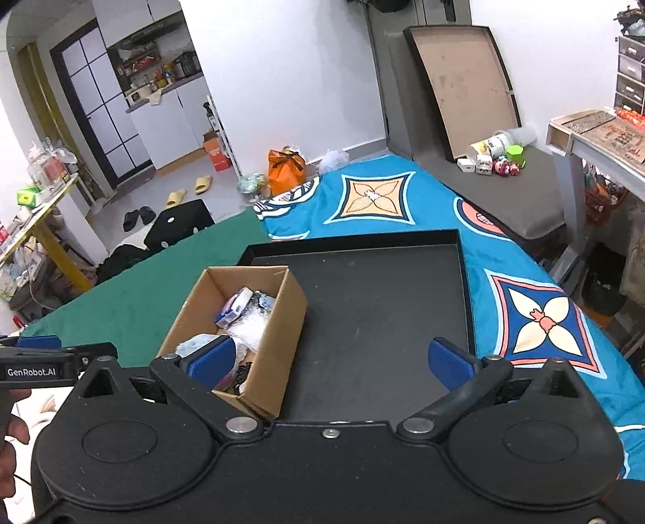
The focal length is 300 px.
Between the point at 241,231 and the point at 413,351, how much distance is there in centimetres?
48.4

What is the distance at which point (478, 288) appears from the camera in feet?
1.393

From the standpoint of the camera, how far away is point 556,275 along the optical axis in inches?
24.72

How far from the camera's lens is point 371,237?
0.529 meters

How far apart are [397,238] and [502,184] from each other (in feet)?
1.212

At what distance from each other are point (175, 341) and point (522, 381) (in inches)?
16.43

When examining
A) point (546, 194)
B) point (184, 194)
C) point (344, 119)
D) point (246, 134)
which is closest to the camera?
point (546, 194)

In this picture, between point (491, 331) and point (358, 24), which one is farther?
point (358, 24)

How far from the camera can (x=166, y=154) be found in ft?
7.732

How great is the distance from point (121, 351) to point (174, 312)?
0.520ft

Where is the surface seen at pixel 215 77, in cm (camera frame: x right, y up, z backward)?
(-57.6, 93.9, -119.9)

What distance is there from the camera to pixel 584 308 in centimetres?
56.5

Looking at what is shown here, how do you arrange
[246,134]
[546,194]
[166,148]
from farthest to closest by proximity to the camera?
[166,148] → [246,134] → [546,194]

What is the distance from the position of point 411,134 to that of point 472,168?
0.196 meters

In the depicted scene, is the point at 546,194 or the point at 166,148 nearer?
the point at 546,194

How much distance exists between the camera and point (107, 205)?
96.21 inches

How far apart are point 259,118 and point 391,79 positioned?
0.748m

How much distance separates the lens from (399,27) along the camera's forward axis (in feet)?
3.488

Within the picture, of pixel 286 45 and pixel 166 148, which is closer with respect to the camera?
pixel 286 45

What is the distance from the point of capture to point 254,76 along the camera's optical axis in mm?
1271

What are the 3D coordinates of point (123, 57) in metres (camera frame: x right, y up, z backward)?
(-2.023, 2.028, -1.849)

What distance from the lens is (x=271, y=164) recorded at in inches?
59.10

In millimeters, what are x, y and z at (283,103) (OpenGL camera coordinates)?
(-256, 863, -1420)
